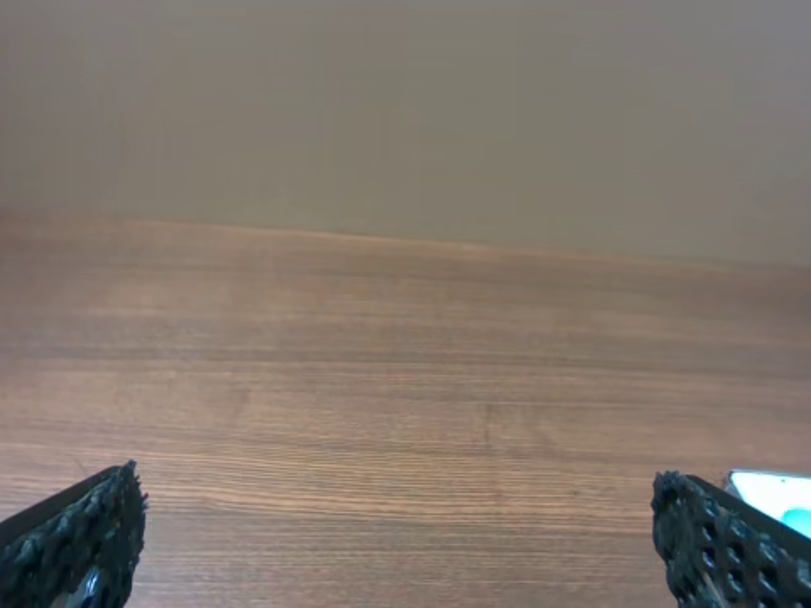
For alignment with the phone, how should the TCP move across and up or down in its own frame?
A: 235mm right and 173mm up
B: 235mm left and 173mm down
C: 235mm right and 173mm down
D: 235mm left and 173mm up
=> C: 235mm right and 173mm down
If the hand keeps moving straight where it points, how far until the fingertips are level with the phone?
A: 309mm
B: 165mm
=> B: 165mm
